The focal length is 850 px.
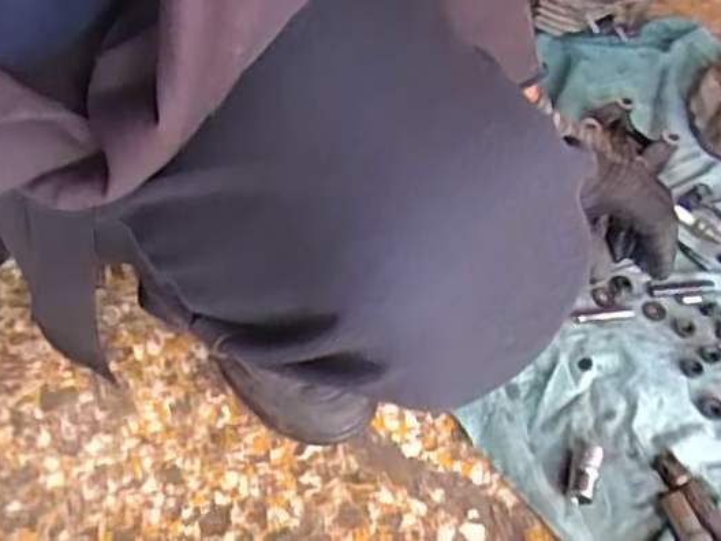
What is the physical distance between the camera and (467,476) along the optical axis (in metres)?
0.593

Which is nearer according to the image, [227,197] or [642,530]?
[227,197]

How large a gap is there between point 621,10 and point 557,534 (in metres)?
0.585

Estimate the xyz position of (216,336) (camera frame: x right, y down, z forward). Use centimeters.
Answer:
(-5.4, 2.5, 31.9)

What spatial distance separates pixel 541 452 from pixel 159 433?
271mm

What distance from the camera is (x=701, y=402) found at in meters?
0.637

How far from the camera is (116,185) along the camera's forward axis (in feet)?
0.858

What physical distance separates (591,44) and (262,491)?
598mm

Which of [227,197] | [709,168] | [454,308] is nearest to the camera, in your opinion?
[454,308]

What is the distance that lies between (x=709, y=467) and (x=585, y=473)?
0.332 ft

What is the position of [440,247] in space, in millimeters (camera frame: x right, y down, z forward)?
(24, -7, 255)

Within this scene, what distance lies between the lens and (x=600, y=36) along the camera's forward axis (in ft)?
2.983

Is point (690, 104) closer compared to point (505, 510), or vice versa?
point (505, 510)

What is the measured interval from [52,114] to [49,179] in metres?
0.023

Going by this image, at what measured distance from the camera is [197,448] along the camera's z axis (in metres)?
0.597

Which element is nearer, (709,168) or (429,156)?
(429,156)

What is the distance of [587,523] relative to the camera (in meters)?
0.577

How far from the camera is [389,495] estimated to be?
581 mm

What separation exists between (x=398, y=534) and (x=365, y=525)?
0.074ft

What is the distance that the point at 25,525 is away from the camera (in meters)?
0.559

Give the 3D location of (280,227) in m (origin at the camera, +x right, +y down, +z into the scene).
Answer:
(-0.025, -0.014, 0.269)

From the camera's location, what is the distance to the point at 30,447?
592 millimetres

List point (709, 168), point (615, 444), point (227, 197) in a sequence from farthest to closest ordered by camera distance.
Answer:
point (709, 168)
point (615, 444)
point (227, 197)
